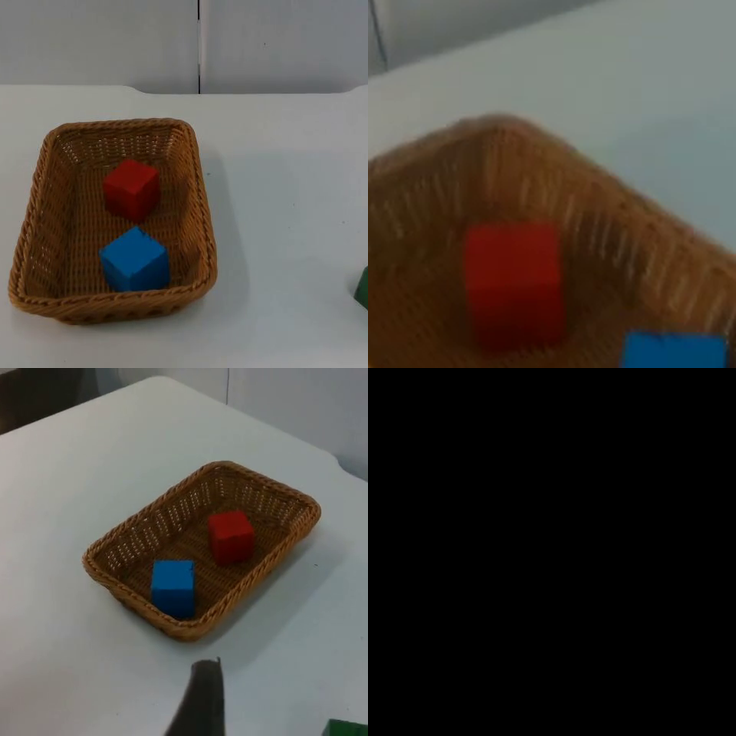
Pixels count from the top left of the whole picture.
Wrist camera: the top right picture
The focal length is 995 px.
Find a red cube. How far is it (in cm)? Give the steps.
Location: (513, 284)
Edge pixels: (510, 223), (518, 349)
Span in the image = sqrt((518 - 510)^2 + (349 - 223)^2) = 126 px
True span ≈ 6.8 cm
Depth = focal length * true span / span in the image = 995 * 6.8 / 126 = 53.7 cm
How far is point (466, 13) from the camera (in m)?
0.81
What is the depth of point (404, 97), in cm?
73.3
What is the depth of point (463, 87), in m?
0.75
